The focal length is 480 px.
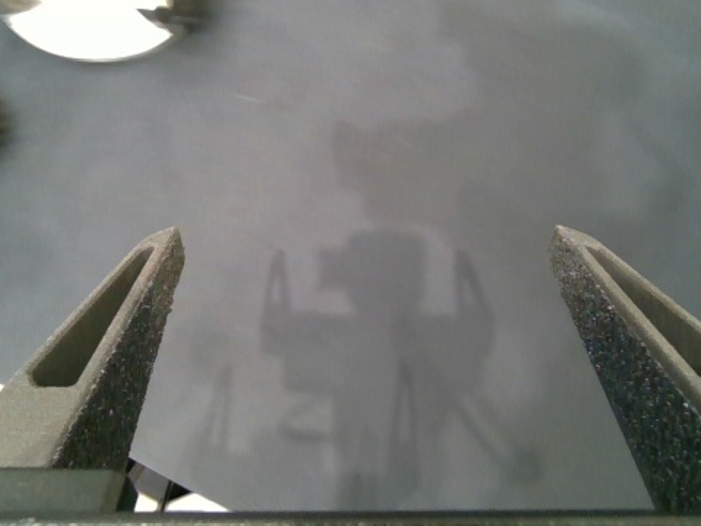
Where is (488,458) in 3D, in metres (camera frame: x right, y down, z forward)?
(0.078, 0.111, 0.273)

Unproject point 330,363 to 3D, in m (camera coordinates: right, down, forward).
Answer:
(-0.012, 0.058, 0.275)

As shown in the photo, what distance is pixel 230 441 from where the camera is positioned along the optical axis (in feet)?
0.927

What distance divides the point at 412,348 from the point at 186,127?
7.20 inches

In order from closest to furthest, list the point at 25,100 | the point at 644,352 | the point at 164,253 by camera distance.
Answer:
the point at 644,352 → the point at 164,253 → the point at 25,100

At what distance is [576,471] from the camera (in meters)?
0.271

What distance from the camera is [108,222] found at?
0.914ft

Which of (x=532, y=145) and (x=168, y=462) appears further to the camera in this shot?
(x=168, y=462)

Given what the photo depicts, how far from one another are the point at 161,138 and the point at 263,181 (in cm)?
6.7

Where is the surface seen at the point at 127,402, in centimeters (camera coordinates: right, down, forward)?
(-4.3, 2.7, 8.9)

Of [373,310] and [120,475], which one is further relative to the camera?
[373,310]

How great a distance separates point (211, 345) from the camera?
280 millimetres

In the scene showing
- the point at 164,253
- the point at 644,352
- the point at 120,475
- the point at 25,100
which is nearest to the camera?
the point at 120,475

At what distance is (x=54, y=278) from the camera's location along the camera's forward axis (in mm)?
283

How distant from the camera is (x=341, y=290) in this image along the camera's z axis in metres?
0.272

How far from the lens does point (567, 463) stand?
0.889ft

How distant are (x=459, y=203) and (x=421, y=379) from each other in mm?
101

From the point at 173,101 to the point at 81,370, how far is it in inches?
8.88

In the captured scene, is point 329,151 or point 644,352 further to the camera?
point 329,151

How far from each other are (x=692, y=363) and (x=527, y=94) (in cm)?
20.4

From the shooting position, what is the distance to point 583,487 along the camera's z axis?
0.271 meters

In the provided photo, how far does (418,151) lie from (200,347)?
0.170 m

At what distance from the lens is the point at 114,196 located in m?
0.277
